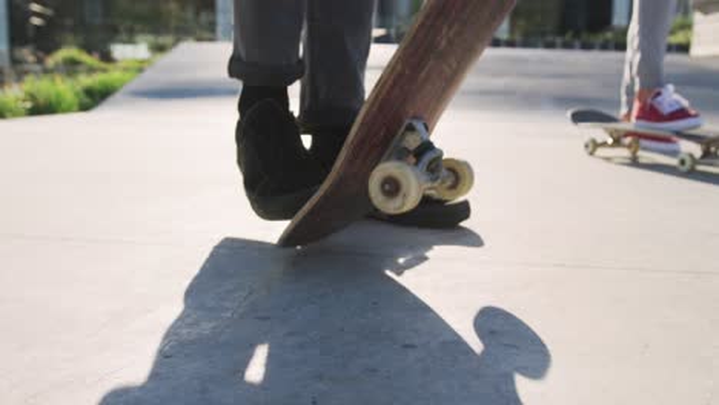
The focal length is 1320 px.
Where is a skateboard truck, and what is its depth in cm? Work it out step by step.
Location: (417, 172)
Edge pixels: (369, 184), (466, 161)
Size in the image = sqrt((466 - 369)^2 + (184 - 161)^2) = 100 px
True size: about 10.4 cm
Distance from the camera = focal length * true size / size in the image = 1320 * 10.4 / 100 = 137.3 cm
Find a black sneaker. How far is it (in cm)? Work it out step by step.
Location: (275, 161)
Edge pixels: (258, 103), (291, 218)
Size in the image = sqrt((291 - 258)^2 + (218 - 103)^2) = 120 px
True size: about 13.4 cm
Distance from the camera = focal length * true size / size in the image = 1320 * 13.4 / 120 = 147.4 cm
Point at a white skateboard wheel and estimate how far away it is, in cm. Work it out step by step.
Location: (395, 187)
Edge pixels: (369, 181), (421, 192)
Size in the image = sqrt((421 - 369)^2 + (192 - 181)^2) = 53 px
True size: about 5.5 cm
Distance from the camera = focal length * true size / size in the image = 1320 * 5.5 / 53 = 137.0 cm
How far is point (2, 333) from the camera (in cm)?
119.1
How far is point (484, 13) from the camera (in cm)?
138.7
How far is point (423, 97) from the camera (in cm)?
140.1
